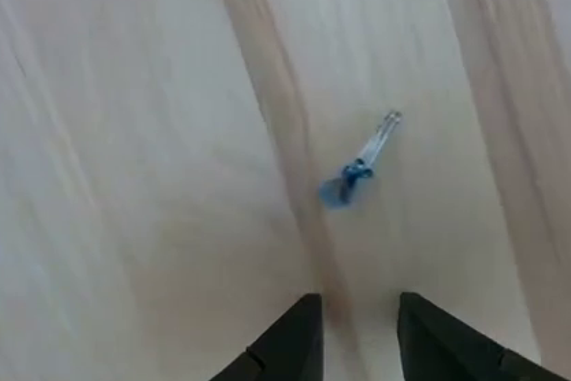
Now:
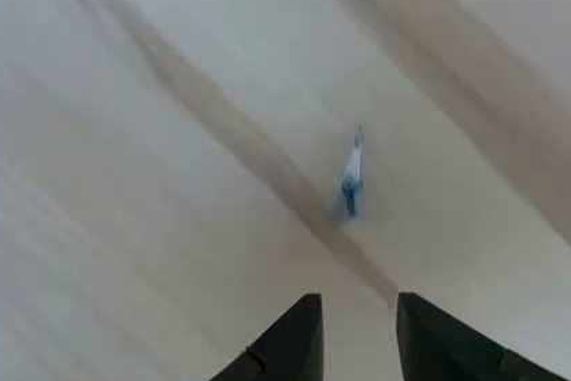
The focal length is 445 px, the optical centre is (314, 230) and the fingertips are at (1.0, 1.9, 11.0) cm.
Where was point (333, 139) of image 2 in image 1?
[361, 114]
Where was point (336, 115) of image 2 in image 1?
[378, 92]
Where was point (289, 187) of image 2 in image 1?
[291, 148]
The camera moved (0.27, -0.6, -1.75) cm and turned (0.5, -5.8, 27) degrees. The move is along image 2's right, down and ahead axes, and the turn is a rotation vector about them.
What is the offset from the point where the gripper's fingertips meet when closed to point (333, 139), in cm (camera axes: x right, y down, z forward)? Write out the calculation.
Same point in image 1: (361, 114)
Lens distortion: small
Without the rotation = (361, 114) rotated by (-0.5, 5.8, -27) degrees = (348, 98)
Parallax in y = 98 − 139 = -41 px
Pixels from centre = 98 − 230 = -132 px
Depth = (focal length × move down − pixels from centre × move ahead) ÷ parallax = (445 × (-0.6) − (-132) × (-1.75)) ÷ (-41) = (-267 − 231) ÷ (-41) = -498 ÷ (-41) = 12.1 cm
Right of the camera = (x − centre x) × depth ÷ focal length = (333 − 314) × 12.1 ÷ 445 = 0.5 cm
Down from the camera = (y − centre y) × depth ÷ focal length = (139 − 230) × 12.1 ÷ 445 = -2.5 cm
Offset = (right, down, depth) − fingertips = (0.5, -2.5, 12.1) − (1.0, 1.9, 11.0) = (-0.5, -4.4, 1.1) cm
Between the fingers? no
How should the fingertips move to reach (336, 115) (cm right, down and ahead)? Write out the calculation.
Same point in image 1: (378, 92)
Lens distortion: small
Without the rotation = (378, 92) rotated by (-0.5, 5.8, -27) degrees = (353, 70)
Parallax in y = 70 − 115 = -45 px
Pixels from centre = 70 − 230 = -160 px
Depth = (focal length × move down − pixels from centre × move ahead) ÷ parallax = (445 × (-0.6) − (-160) × (-1.75)) ÷ (-45) = (-267 − 280) ÷ (-45) = -547 ÷ (-45) = 12.2 cm
Right of the camera = (x − centre x) × depth ÷ focal length = (336 − 314) × 12.2 ÷ 445 = 0.6 cm
Down from the camera = (y − centre y) × depth ÷ focal length = (115 − 230) × 12.2 ÷ 445 = -3.2 cm
Offset = (right, down, depth) − fingertips = (0.6, -3.2, 12.2) − (1.0, 1.9, 11.0) = (-0.4, -5.1, 1.2) cm
Between the fingers? no
